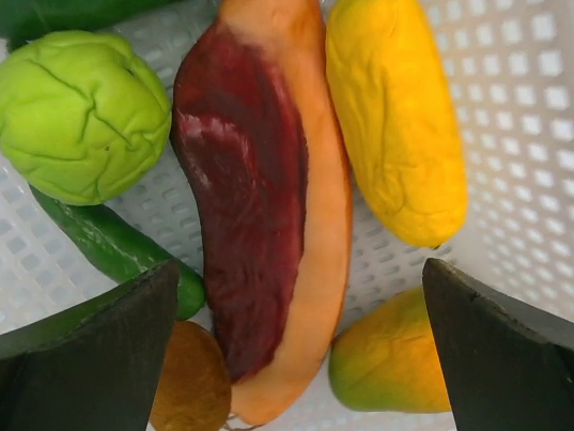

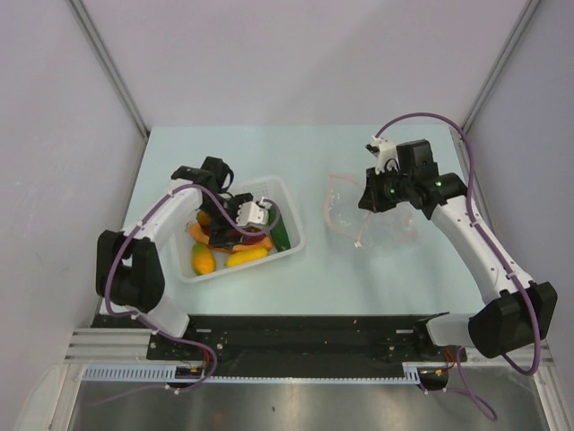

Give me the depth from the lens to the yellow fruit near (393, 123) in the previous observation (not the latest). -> Maybe 156 millimetres.
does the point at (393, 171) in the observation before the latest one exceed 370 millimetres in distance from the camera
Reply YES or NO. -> NO.
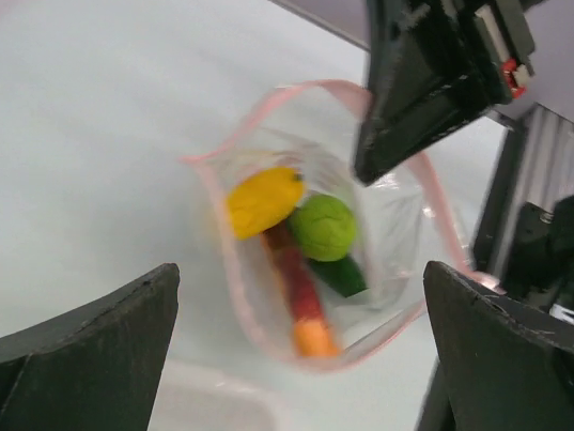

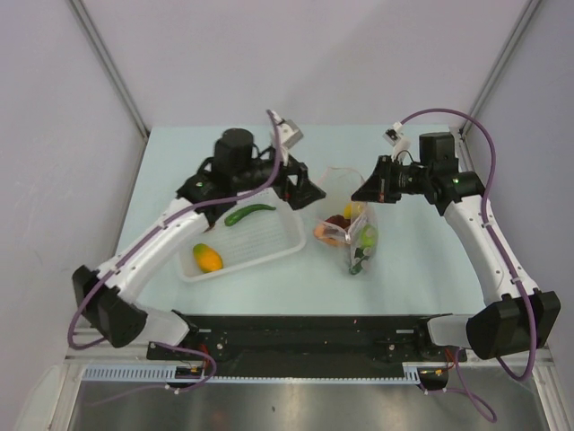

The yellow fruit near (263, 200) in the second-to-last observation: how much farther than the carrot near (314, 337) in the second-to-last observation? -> Around 86 millimetres deeper.
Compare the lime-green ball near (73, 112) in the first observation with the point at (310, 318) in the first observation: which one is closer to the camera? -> the lime-green ball near (73, 112) in the first observation
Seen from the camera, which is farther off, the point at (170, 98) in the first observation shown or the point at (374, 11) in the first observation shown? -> The point at (170, 98) in the first observation shown.
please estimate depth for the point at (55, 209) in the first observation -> I'd estimate 206 millimetres.
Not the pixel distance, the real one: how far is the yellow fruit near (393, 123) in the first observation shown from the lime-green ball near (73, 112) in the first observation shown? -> ~117 millimetres
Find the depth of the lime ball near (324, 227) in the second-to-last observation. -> 426 millimetres from the camera.
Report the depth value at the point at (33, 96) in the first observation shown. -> Close to 149 millimetres.
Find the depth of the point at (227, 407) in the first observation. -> The point at (227, 407) in the first observation sits about 220 millimetres away.
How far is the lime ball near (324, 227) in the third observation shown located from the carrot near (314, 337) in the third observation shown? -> I get 154 millimetres.
